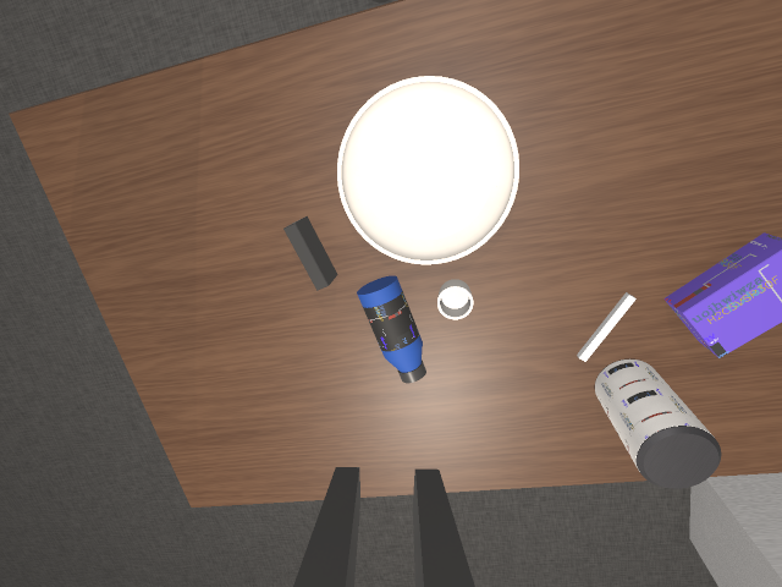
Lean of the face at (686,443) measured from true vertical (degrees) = 90
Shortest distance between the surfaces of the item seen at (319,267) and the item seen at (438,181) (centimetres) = 4.6
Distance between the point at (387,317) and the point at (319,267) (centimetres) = 8.6
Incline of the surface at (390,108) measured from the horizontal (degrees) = 25
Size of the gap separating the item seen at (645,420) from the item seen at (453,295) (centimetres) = 16.4
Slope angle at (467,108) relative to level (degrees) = 25
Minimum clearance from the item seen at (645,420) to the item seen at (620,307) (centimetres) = 2.3
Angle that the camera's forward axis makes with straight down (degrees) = 22
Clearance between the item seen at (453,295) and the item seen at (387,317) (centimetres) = 3.0
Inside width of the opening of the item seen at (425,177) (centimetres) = 16.4
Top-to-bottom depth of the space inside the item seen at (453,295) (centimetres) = 2.1
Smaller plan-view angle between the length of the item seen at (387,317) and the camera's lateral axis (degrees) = 69
